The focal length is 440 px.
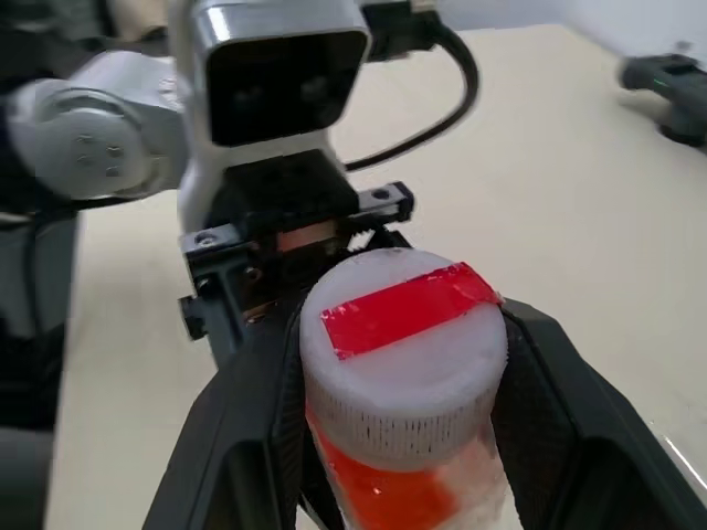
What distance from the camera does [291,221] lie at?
0.131 metres

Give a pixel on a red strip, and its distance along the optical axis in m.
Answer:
[401,321], 0.077 m

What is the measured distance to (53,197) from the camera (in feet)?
0.728

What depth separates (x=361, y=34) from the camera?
0.115 m

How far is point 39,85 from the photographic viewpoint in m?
0.193

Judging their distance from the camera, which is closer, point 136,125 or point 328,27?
point 328,27

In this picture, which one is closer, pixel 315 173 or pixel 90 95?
pixel 315 173

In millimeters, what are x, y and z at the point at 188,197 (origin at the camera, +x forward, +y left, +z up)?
(156, 58, 25)

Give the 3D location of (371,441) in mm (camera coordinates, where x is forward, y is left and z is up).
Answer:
(73, -4, -29)

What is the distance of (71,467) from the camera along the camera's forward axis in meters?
0.239

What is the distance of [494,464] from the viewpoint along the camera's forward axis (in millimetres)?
88

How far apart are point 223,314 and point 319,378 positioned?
0.063 metres

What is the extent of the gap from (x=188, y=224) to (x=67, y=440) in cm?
17.9

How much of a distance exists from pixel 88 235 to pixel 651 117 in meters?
0.670

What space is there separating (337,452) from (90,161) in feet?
0.647

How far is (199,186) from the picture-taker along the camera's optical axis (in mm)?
151

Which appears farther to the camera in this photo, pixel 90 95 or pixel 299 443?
pixel 90 95

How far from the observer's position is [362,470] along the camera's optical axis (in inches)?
3.14
